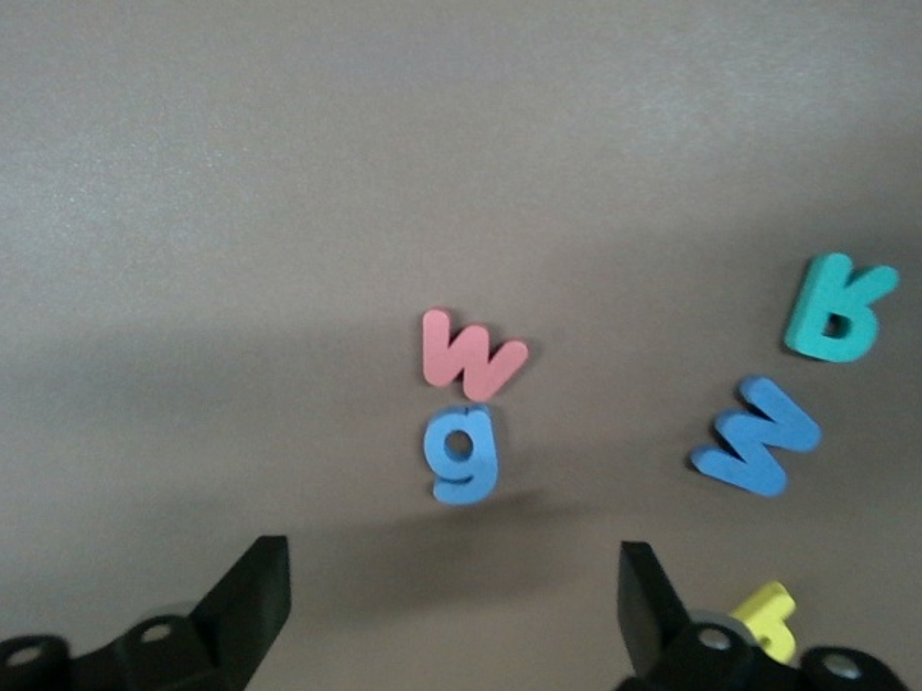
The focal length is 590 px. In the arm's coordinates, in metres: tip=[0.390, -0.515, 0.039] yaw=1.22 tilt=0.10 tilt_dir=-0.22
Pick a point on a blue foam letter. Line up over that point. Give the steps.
Blue foam letter: at (788, 426)
Where the gripper would land: (460, 509)
Error right in the image ≈ 0.111 m
Error up in the image ≈ 0.028 m
Image right, in the arm's axes = (cos(yaw), sin(yaw)) = (cos(1.22), sin(1.22)) = (0.344, 0.939)
Image up, in the arm's axes = (-sin(yaw), cos(yaw)) = (-0.939, 0.344)
Move = error right × image right + error up × image up = 0.111 × (0.344, 0.939) + 0.028 × (-0.939, 0.344) = (0.012, 0.114) m
Goal = tip + move = (0.390, -0.515) + (0.012, 0.114) = (0.402, -0.401) m
Length of the move = √(0.012² + 0.114²) = 0.115 m
Lined up before moving (within 0.02 m)? 0.115 ≥ 0.02, so no
